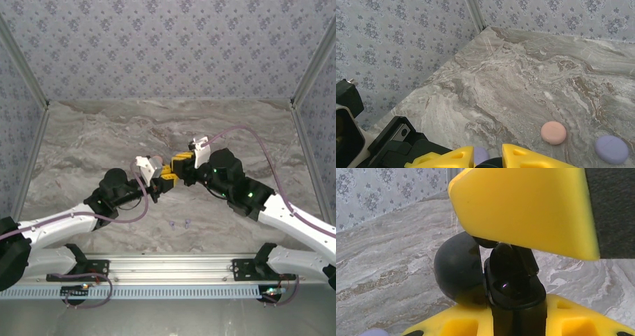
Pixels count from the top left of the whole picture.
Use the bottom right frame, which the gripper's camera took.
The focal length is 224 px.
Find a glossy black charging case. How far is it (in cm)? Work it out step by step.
Pixel: (514, 298)
Endpoints: (489, 303), (545, 293)
Span in the image = √((545 − 489)² + (303 − 293)²) = 57 px
Actual span ≈ 1.9 cm
Depth = focal length × actual span / span in the image = 224 × 1.9 / 57 = 7.5 cm
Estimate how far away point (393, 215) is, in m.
0.62
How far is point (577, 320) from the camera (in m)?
0.07
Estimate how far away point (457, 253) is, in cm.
7.2
